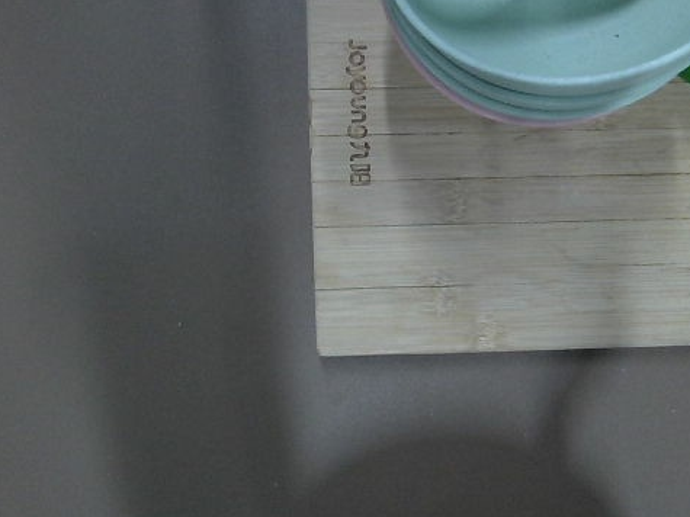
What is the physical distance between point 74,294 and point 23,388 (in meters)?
0.06

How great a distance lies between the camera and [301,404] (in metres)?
0.35

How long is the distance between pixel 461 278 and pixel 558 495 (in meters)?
0.12

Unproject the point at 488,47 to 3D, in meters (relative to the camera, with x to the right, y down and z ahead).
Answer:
(0.056, -0.082, 0.254)

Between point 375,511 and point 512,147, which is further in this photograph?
point 375,511

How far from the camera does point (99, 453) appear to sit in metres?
0.35

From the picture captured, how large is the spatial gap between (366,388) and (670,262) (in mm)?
163

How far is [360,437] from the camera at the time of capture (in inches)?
13.61

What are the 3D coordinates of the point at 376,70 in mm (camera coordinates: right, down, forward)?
(15, -91, 319)

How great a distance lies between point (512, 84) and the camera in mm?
215

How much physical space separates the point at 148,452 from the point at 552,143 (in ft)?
0.83

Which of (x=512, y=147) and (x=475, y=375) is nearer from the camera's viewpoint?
(x=512, y=147)

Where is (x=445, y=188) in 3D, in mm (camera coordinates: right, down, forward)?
(49, -34, 322)

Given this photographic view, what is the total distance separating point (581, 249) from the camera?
32.2 cm

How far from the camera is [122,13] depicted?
336 millimetres

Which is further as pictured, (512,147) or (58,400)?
(58,400)

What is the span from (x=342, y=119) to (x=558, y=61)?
0.11 metres

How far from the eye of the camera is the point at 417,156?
32.1cm

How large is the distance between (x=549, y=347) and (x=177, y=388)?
0.614ft

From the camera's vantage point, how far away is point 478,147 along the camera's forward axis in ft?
1.05

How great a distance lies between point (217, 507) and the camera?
13.89 inches
